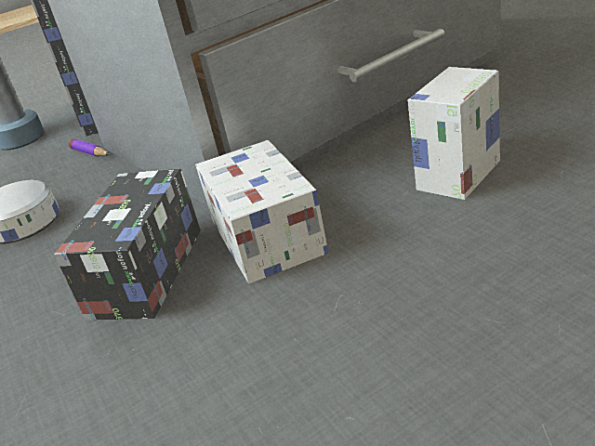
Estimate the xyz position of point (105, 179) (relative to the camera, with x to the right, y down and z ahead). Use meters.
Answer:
(-0.235, -0.053, 0.779)

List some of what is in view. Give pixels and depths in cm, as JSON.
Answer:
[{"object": "box", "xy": [130, 246], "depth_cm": 49.9}, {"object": "marker", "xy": [87, 148], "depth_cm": 84.4}]

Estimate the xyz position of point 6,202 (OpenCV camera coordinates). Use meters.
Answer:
(-0.318, -0.023, 0.694)

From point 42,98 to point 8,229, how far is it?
507 mm

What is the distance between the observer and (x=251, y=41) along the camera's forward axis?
0.607m

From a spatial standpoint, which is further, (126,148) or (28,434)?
(126,148)

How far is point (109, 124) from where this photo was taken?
0.802 meters

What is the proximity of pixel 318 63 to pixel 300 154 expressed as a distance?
9.8 cm

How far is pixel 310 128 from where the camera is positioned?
689 mm

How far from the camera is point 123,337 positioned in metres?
0.519

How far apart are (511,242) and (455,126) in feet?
0.367

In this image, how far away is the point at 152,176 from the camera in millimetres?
596

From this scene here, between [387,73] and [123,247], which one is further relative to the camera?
[387,73]

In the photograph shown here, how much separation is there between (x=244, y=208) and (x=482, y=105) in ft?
0.785

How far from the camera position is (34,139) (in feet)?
3.053

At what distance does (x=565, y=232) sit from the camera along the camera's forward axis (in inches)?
20.79

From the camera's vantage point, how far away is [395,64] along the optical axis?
2.436ft

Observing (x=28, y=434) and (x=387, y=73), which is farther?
(x=387, y=73)
